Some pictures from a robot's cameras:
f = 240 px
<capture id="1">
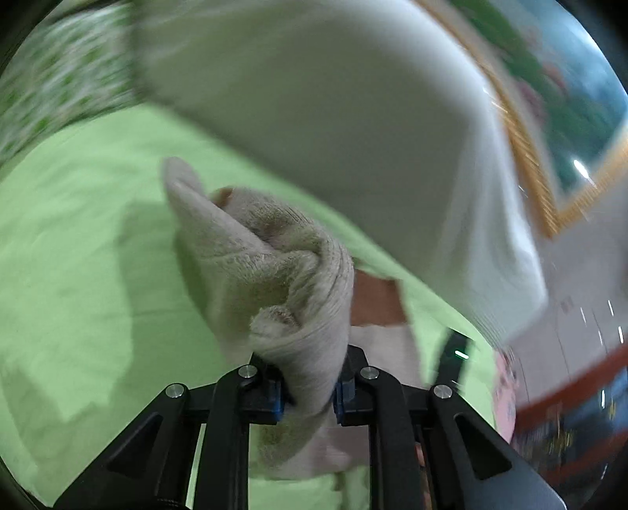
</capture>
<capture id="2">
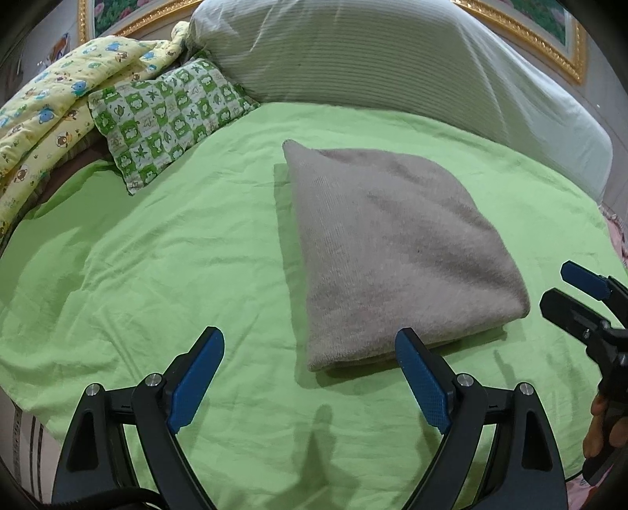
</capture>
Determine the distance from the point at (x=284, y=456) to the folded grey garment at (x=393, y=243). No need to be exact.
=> 20 centimeters
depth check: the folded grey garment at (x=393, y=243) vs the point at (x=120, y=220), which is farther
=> the point at (x=120, y=220)
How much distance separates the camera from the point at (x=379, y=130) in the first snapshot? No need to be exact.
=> 30 centimeters
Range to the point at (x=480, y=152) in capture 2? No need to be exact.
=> 42 centimeters
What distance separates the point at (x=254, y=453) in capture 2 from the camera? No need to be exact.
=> 14 centimeters
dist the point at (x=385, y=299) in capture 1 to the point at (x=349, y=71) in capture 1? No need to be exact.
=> 35 centimeters
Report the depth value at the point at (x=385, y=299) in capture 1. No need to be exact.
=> 40 centimeters
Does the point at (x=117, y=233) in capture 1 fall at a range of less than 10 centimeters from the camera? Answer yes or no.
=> no
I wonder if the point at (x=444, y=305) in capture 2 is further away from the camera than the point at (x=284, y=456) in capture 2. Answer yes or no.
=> yes
